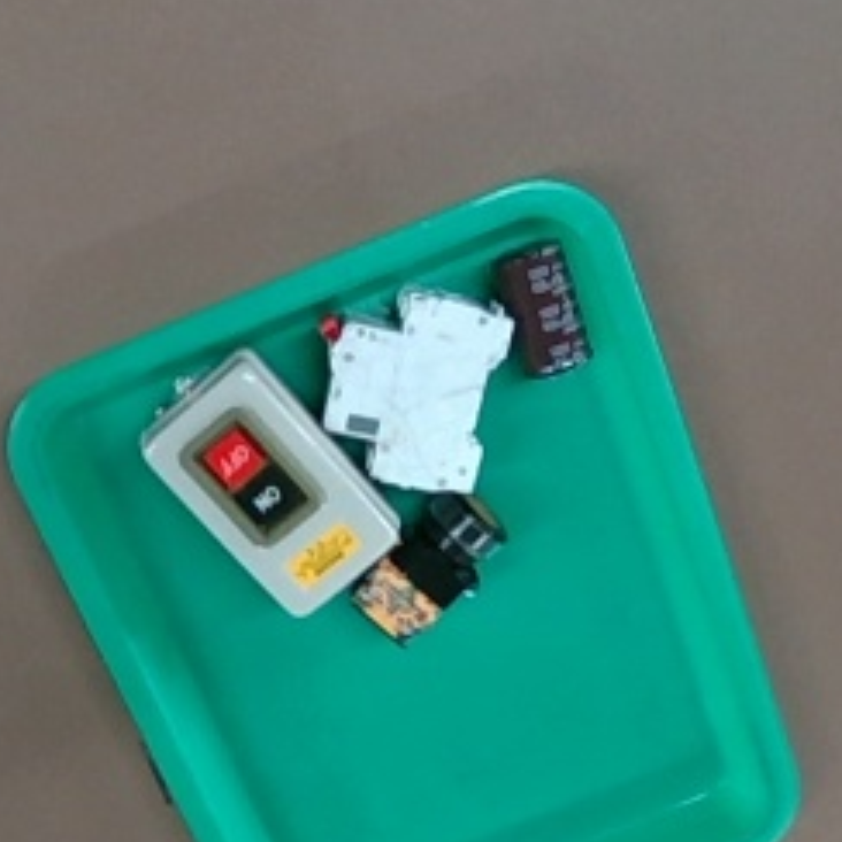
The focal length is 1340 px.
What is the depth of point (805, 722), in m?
0.637
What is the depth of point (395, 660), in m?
0.611
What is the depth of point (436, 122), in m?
0.539
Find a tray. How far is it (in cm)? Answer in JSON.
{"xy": [426, 809], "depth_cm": 63.7}
